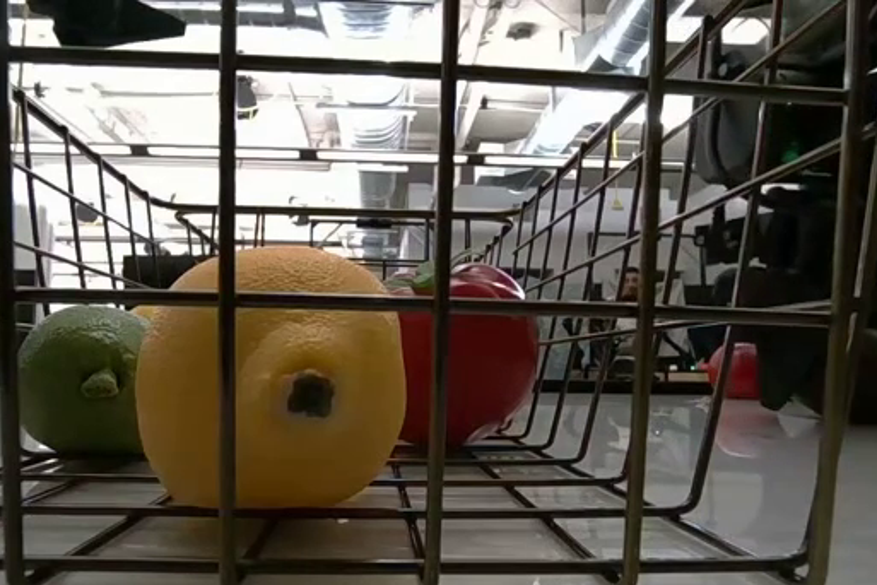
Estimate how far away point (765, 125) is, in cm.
30.8
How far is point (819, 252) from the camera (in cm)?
35.5
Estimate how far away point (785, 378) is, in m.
0.366
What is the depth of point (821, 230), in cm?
35.2
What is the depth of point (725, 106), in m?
0.335
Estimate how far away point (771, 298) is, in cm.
32.2
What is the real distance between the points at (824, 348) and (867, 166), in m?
0.110
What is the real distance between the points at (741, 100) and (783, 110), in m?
0.023
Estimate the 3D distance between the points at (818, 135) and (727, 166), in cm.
4.7
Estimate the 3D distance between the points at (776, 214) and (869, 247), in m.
0.054
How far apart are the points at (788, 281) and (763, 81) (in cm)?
11.3
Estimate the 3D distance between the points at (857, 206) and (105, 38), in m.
0.549
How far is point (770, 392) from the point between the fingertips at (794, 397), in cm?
4.1
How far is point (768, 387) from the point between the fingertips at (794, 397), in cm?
4.3
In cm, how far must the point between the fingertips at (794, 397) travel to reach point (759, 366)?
5.3
